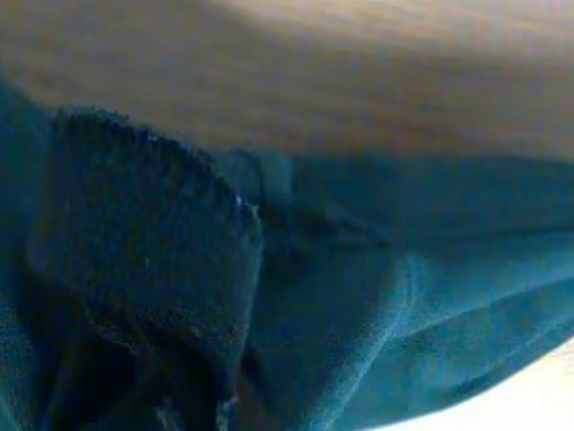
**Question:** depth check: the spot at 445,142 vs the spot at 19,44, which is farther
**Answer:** the spot at 445,142

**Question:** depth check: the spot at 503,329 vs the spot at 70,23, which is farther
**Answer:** the spot at 503,329

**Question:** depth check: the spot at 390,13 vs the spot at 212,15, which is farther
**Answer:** the spot at 390,13

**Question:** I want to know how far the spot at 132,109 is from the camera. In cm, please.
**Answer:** 26.9 centimeters

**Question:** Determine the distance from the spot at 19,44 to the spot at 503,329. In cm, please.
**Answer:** 31.8 centimeters

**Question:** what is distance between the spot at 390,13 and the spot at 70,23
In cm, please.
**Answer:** 17.1 centimeters

